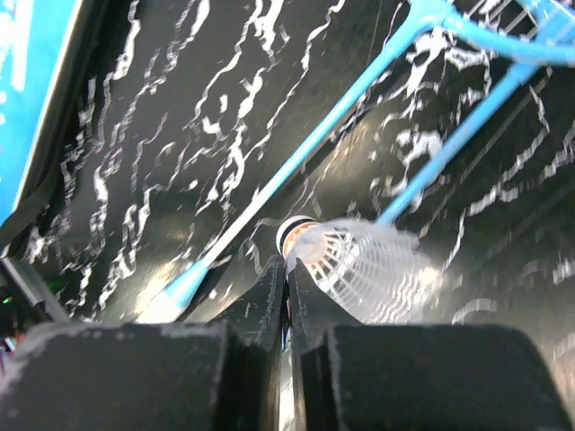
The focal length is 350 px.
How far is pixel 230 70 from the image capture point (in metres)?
0.244

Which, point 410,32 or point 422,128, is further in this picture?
point 422,128

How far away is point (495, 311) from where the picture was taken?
188 mm

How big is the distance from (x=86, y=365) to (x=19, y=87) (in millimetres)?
419

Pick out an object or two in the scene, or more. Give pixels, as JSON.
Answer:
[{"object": "white shuttlecock", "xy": [359, 260]}]

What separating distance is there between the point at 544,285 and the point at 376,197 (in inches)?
3.77

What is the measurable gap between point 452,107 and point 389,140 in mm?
36

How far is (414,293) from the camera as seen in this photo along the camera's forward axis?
205mm

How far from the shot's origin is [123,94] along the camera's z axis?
30.1 centimetres

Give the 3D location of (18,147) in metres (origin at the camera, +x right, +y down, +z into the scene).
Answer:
(-0.282, -0.074, 0.360)

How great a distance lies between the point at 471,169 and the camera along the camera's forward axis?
18.3cm

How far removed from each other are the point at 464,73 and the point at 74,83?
31.5 centimetres

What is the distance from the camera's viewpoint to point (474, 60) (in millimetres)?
173

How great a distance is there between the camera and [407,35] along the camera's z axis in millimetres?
169

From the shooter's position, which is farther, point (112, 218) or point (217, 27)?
point (112, 218)

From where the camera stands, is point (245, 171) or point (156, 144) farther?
point (156, 144)

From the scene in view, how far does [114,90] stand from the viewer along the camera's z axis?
0.305 m

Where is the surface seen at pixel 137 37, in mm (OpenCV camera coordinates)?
(-124, -147, 281)
